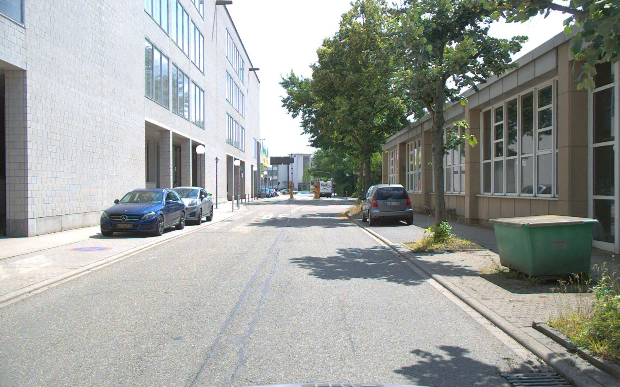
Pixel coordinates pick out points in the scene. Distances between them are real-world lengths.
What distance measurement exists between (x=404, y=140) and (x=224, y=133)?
23.8m

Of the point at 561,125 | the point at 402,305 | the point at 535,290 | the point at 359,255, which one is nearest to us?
the point at 402,305

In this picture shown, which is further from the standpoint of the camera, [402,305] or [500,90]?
[500,90]

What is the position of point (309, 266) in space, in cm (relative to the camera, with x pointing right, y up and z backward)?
(-11, -143, -1028)

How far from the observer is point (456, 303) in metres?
7.06

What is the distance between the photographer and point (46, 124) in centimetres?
1657

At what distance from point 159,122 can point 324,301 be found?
24494mm

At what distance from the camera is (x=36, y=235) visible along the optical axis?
15894mm

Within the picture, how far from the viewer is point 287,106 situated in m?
59.3

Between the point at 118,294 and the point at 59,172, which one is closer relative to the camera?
the point at 118,294

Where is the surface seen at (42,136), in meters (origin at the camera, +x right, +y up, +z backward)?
(-8.52, 1.62, -16.27)

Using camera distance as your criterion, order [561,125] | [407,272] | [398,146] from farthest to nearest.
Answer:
[398,146] → [561,125] → [407,272]

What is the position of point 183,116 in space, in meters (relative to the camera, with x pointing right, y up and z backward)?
(-8.89, 4.76, -35.38)

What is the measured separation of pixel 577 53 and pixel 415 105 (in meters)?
10.3

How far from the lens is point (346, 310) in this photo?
21.7ft

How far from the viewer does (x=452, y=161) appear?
79.2ft

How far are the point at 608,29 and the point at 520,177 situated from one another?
12.7 m

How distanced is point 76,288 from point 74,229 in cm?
1111

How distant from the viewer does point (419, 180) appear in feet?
104

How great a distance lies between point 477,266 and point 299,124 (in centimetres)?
5641

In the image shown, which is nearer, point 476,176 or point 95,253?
point 95,253

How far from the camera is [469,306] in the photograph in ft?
22.6

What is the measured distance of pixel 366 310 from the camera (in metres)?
6.57
